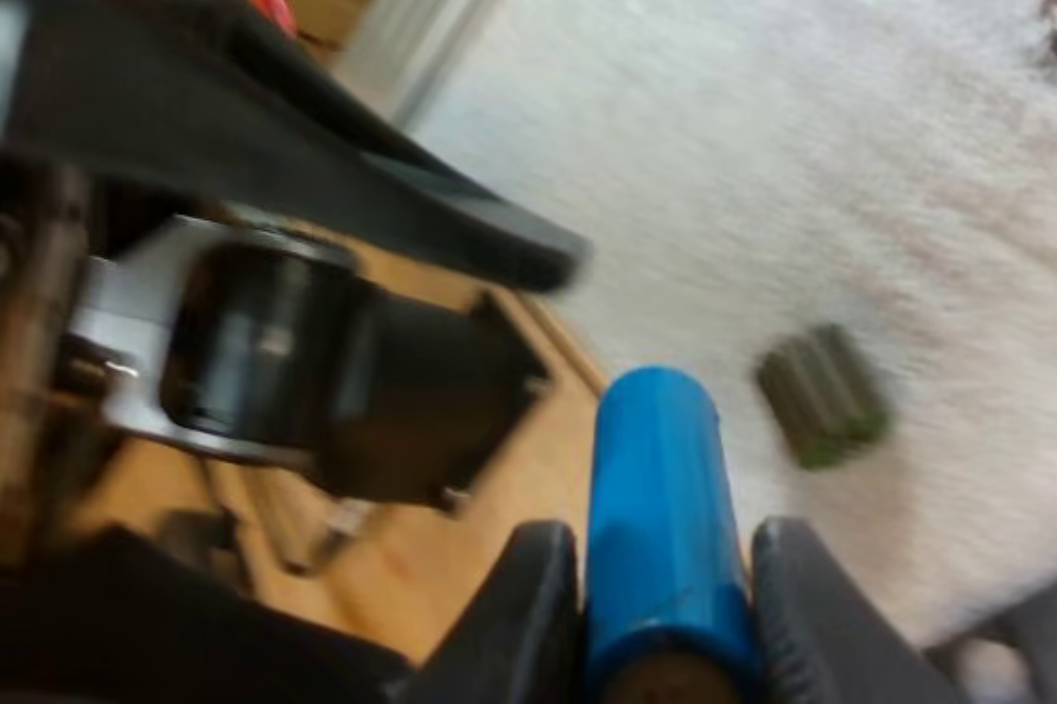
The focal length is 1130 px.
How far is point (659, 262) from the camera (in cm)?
51.0
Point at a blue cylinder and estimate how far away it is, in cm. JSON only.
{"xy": [664, 575], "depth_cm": 10.1}
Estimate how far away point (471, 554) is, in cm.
54.1
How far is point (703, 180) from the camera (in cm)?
50.4
